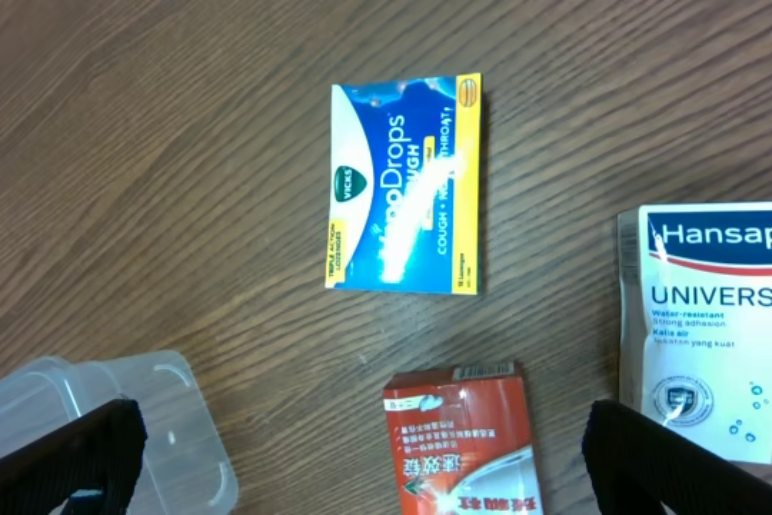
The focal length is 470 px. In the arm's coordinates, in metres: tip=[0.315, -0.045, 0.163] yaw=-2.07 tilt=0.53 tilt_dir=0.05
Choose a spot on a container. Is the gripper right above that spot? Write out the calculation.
Container: pixel (26, 412)
Where the gripper would land: (448, 322)
Error right in the picture: about -0.324 m
Error up in the picture: about -0.087 m
Picture right, in the arm's axes = (cos(yaw), sin(yaw)) = (cos(-2.07), sin(-2.07)) = (-0.479, -0.878)
Picture up, in the arm's axes = (-sin(yaw), cos(yaw)) = (0.878, -0.479)
Move = error right * picture right + error up * picture up = -0.324 * (-0.479, -0.878) + (-0.087) * (0.878, -0.479) = (0.079, 0.326) m
New position = tip + move = (0.315, -0.045) + (0.079, 0.326) = (0.394, 0.281) m
Length of the move = sqrt(0.079^2 + 0.326^2) = 0.335 m
Lined up (within 0.02 m)? 0.335 >= 0.02, so no
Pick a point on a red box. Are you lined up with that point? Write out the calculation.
Red box: pixel (458, 422)
Where the gripper would land: (448, 322)
Error right in the picture: about 0.008 m
Error up in the picture: about -0.044 m
Picture right, in the arm's axes = (cos(yaw), sin(yaw)) = (cos(-2.07), sin(-2.07)) = (-0.479, -0.878)
Picture up, in the arm's axes = (-sin(yaw), cos(yaw)) = (0.878, -0.479)
Move = error right * picture right + error up * picture up = 0.008 * (-0.479, -0.878) + (-0.044) * (0.878, -0.479) = (-0.042, 0.014) m
New position = tip + move = (0.315, -0.045) + (-0.042, 0.014) = (0.273, -0.031) m
Length of the move = sqrt((-0.042)^2 + 0.014^2) = 0.044 m
Lined up (within 0.02 m)? 0.044 >= 0.02, so no
